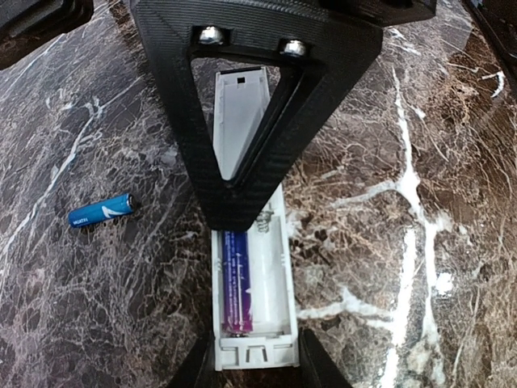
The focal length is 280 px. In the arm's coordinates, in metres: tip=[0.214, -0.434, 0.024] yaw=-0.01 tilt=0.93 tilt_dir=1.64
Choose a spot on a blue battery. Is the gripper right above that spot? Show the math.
Blue battery: pixel (121, 205)
Going straight down, the gripper lands at: (258, 342)
Gap right in the image ≈ -0.070 m
Gap up in the image ≈ 0.063 m
Image right, in the arm's axes = (cos(yaw), sin(yaw)) = (cos(-0.01), sin(-0.01)) = (1.000, -0.010)
Image up, in the arm's axes = (-sin(yaw), cos(yaw)) = (0.010, 1.000)
Move = gap right · image right + gap up · image up = -0.070 · (1.000, -0.010) + 0.063 · (0.010, 1.000) = (-0.069, 0.064) m
Target = tip + move = (0.214, -0.434) + (-0.069, 0.064) = (0.145, -0.370) m
Length of the move = √((-0.069)² + 0.064²) = 0.094 m
Lined up (within 0.02 m)? 0.094 ≥ 0.02, so no
